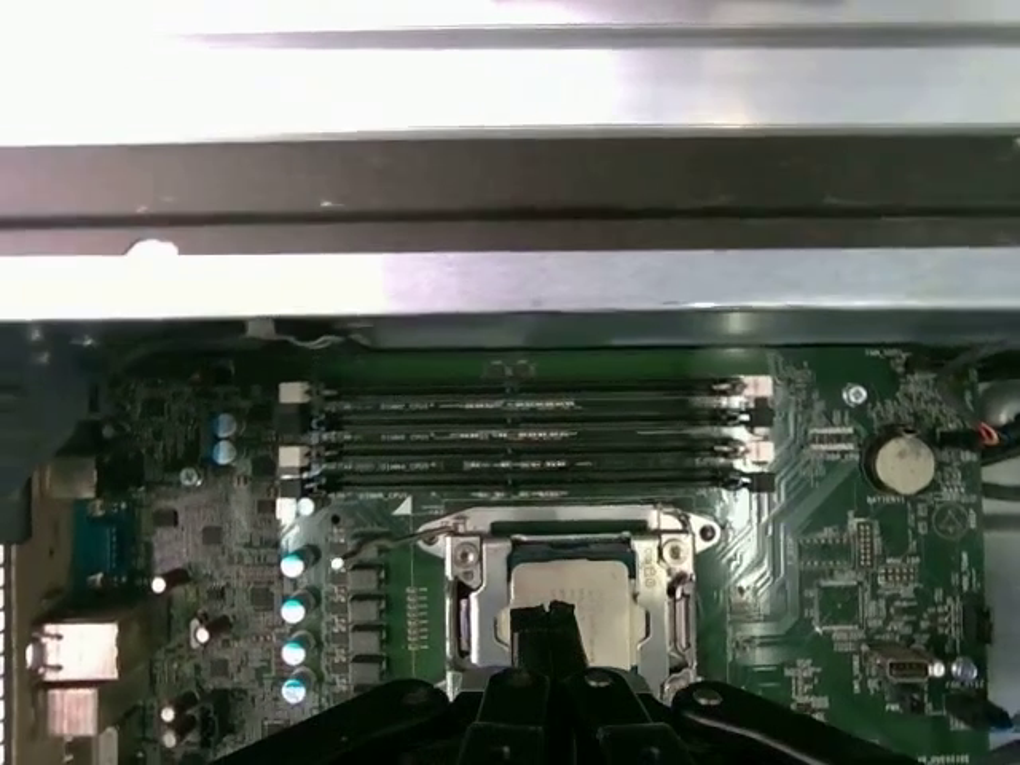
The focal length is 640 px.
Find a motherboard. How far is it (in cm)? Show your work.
Pixel: (298, 529)
Edge pixels: (72, 555), (982, 553)
Size in pixels = √((982 - 72)² + (555 - 553)²) = 910 px
True size ≈ 30.5 cm
Distance from the camera = focal length · true size / size in pixels = 640 · 30.5 / 910 = 21.5 cm
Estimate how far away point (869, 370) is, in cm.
21.6
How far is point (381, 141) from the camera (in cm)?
6.6
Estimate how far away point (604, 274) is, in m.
0.067
